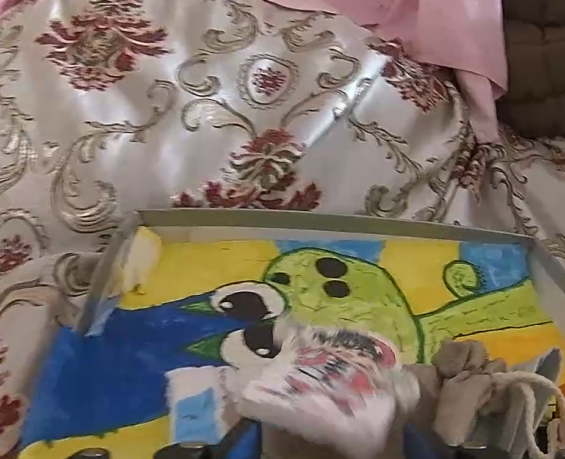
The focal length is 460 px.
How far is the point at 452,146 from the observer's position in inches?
18.88

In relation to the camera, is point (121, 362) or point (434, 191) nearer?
point (121, 362)

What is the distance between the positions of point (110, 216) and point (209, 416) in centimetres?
19.9

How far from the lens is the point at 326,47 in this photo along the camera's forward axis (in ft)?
1.601

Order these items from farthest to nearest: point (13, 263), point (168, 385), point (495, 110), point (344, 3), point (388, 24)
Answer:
1. point (344, 3)
2. point (388, 24)
3. point (495, 110)
4. point (13, 263)
5. point (168, 385)

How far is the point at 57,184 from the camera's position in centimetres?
34.4

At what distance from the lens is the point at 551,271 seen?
343mm

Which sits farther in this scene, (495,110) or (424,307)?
(495,110)

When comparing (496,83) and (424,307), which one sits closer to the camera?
(424,307)

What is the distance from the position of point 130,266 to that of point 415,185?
11.01 inches

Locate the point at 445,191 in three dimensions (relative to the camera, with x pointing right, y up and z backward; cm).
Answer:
(16.9, 4.4, -46.1)

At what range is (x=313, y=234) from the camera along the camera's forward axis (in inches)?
14.58

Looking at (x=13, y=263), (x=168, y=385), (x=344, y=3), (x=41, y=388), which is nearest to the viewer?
(x=41, y=388)

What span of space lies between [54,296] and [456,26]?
0.566 m

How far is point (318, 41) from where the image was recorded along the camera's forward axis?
49.5 cm

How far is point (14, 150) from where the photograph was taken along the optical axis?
0.348 meters

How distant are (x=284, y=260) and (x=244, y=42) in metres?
0.275

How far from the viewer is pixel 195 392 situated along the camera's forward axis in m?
0.217

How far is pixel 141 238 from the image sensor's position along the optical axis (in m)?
0.339

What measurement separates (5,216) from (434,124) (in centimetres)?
43.7

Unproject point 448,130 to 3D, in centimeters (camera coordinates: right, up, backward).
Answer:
(18.5, 11.8, -49.2)

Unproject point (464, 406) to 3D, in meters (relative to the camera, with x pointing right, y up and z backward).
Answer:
(0.076, -0.073, -0.170)

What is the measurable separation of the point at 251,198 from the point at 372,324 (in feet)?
0.494
